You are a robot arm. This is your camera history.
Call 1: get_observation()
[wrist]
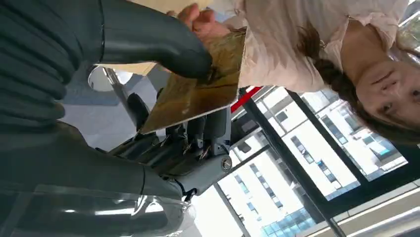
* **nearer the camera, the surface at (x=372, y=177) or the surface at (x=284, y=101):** surface at (x=372, y=177)
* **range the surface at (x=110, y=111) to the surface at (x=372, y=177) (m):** 3.2
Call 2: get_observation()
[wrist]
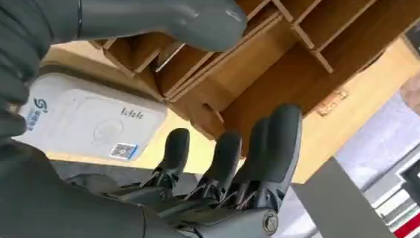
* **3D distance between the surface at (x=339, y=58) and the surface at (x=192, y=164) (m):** 0.3
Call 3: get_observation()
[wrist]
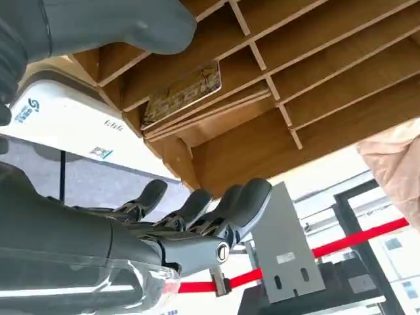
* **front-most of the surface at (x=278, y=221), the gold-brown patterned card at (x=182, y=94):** gold-brown patterned card at (x=182, y=94)
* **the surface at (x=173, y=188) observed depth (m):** 2.2
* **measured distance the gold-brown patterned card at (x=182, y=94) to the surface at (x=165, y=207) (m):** 2.5
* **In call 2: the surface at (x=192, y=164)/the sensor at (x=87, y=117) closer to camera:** sensor at (x=87, y=117)
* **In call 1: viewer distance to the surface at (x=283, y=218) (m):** 3.4
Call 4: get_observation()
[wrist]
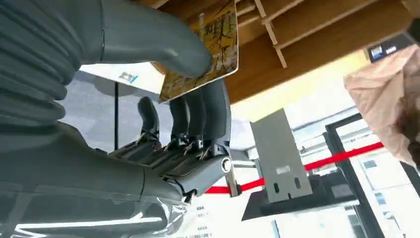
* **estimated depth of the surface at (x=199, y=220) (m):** 3.3
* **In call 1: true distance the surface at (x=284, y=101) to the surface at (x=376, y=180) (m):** 1.7
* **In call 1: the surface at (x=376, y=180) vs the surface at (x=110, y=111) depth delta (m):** 0.6
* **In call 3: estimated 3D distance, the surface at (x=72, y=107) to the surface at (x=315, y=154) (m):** 0.2
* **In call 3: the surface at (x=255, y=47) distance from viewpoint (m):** 0.2
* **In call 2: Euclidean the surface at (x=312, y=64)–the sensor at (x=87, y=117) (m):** 0.2
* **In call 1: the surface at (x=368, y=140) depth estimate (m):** 3.0
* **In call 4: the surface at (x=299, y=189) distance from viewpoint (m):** 1.0
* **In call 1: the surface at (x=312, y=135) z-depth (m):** 3.3
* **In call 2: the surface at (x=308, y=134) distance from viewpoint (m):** 0.5
